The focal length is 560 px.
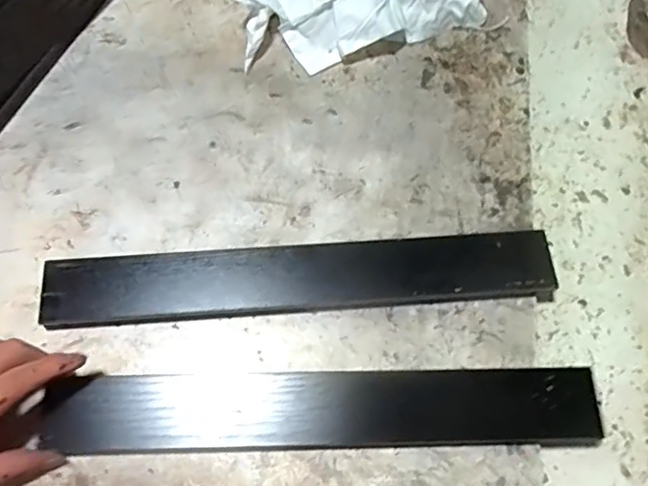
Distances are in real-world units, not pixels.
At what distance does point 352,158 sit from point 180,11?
0.758 ft

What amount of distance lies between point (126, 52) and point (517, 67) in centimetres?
37.3

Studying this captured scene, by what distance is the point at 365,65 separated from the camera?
527mm

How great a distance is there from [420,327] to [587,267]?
0.162 metres

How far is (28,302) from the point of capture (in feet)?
1.406

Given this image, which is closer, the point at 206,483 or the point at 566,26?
the point at 206,483

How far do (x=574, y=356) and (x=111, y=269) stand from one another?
0.371 m

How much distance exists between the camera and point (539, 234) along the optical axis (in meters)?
0.457

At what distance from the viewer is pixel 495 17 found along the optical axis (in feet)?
1.834

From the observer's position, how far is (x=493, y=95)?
0.524m

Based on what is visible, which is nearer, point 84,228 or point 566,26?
point 84,228

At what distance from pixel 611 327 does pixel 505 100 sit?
22.1 cm

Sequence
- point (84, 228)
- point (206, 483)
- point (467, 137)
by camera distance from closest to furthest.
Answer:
point (206, 483) → point (84, 228) → point (467, 137)

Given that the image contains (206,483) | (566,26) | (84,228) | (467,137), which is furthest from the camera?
(566,26)

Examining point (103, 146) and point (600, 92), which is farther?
point (600, 92)

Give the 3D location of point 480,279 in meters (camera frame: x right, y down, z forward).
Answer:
(0.122, 0.029, 0.439)

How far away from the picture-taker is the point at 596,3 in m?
0.597

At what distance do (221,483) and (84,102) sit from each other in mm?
349

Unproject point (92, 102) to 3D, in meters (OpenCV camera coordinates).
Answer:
(-0.210, -0.127, 0.499)

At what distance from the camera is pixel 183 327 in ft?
1.401

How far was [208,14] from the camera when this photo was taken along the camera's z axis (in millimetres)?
543

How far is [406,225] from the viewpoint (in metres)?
0.469

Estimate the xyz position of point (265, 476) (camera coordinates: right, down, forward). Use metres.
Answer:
(-0.041, 0.164, 0.389)
